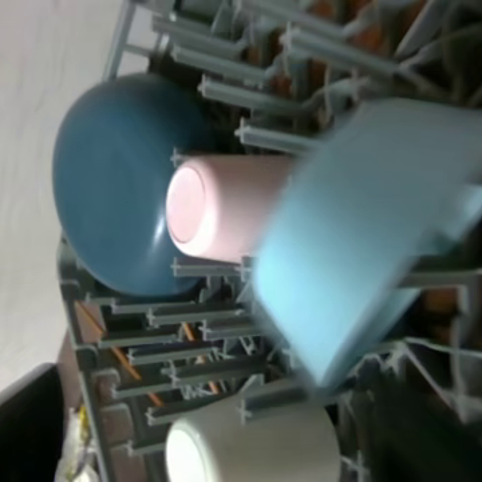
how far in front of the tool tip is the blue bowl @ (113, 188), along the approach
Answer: The blue bowl @ (113, 188): 0.259 m.
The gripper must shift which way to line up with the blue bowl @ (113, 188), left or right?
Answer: The blue bowl @ (113, 188)? left.
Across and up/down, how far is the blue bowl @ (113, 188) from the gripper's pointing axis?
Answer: The gripper should go 0.073 m left and 0.035 m down.
